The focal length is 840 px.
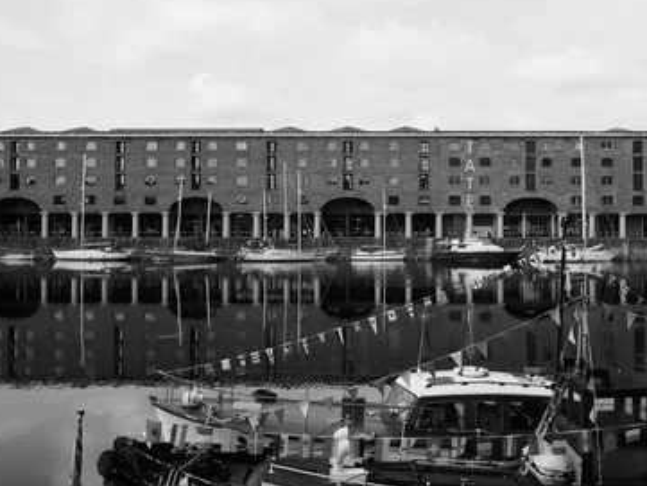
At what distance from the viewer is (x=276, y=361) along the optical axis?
38.2 m

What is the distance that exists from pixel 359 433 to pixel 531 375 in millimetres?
5301

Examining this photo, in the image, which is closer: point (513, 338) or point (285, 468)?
point (285, 468)

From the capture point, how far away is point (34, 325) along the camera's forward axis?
5181 centimetres

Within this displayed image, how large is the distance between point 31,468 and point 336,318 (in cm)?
3355

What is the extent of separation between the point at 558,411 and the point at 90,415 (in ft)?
54.7

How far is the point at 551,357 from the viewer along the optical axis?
36.0m

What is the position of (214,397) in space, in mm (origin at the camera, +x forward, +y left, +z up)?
(23553, 3050, -4307)

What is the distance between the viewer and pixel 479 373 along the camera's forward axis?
19.7 m

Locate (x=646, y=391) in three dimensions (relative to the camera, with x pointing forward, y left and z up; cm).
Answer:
(1435, -554, -256)

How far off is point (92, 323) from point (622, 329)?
31953 millimetres

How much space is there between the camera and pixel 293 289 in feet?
247

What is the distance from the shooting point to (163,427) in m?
20.6

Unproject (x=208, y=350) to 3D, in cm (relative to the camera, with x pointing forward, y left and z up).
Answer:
(4216, 574, -539)

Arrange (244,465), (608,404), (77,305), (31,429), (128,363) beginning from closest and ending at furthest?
1. (608,404)
2. (244,465)
3. (31,429)
4. (128,363)
5. (77,305)

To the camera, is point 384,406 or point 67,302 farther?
point 67,302

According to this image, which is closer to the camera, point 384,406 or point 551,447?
point 551,447

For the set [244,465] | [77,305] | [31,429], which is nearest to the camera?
[244,465]

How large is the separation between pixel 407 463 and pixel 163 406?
8523 mm

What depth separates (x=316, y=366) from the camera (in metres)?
36.7

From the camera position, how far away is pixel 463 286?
7012 cm

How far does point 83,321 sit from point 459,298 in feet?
97.0

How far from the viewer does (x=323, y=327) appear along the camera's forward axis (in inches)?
1996
